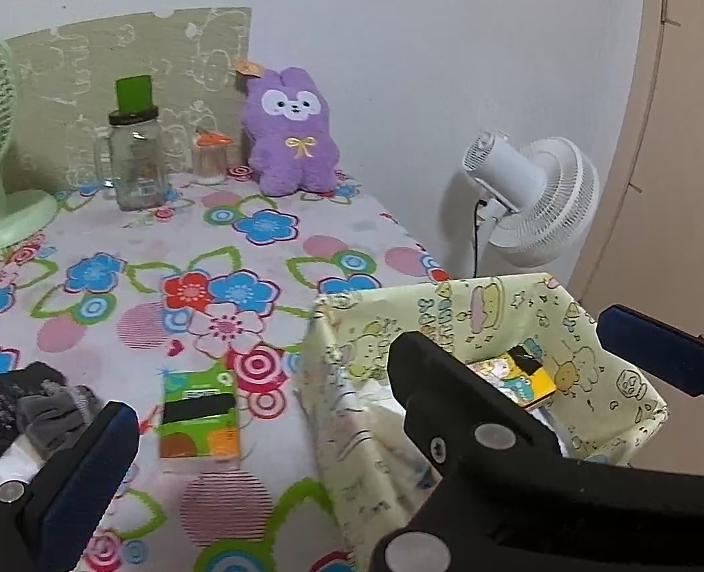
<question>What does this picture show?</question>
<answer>A robot's or hand-held gripper's jaws reach over a table with a flowery cloth, holding a patterned fabric bin, a small colourful pack, a glass jar and a plush toy, with fans nearby.</answer>
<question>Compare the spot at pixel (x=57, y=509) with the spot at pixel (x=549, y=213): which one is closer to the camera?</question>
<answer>spot at pixel (x=57, y=509)</answer>
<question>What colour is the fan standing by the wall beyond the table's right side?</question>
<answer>The fan is white.</answer>
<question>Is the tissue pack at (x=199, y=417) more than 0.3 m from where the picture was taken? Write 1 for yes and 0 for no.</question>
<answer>0</answer>
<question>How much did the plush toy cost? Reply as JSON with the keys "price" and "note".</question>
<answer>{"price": null, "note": "The photo can't show what the plush toy cost."}</answer>
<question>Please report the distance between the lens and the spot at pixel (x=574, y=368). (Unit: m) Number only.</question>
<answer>0.263</answer>
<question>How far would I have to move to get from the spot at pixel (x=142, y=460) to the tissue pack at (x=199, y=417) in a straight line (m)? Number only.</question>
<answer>0.053</answer>
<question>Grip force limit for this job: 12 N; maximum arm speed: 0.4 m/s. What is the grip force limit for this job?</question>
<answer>12 N</answer>
